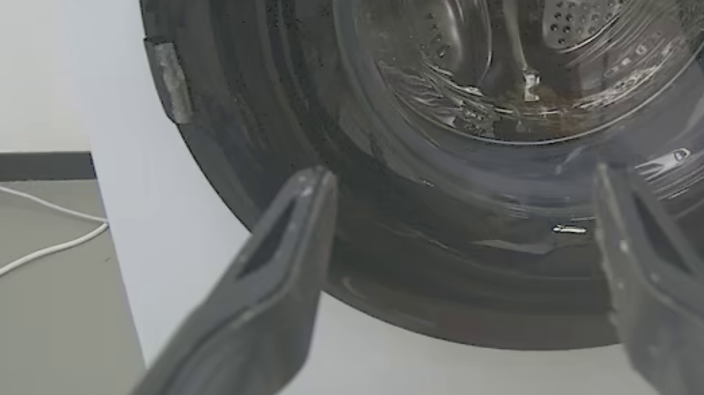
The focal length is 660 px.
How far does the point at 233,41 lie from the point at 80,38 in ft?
0.312

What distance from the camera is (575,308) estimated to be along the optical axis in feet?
1.596

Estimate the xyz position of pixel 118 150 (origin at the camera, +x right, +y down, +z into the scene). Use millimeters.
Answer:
(-147, -31, 457)

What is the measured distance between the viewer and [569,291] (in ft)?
1.585

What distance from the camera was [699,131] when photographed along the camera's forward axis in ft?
1.458

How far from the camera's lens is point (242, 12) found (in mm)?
382

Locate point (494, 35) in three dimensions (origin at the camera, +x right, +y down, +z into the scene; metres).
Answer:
(0.101, -0.117, 0.462)

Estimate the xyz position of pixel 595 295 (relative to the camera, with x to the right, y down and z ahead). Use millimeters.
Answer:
(181, 75, 480)

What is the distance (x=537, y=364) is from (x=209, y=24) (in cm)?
38.4

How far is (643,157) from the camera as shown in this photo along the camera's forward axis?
46.6cm

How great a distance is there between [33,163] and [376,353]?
2.780 feet

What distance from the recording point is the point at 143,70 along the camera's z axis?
0.424 metres

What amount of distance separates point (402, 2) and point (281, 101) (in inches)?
4.27

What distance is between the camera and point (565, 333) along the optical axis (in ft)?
1.623

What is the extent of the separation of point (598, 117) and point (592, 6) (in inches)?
3.48

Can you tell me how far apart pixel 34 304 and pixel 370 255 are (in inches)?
25.59

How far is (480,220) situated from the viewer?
18.81 inches

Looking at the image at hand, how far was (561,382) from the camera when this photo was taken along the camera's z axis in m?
0.580
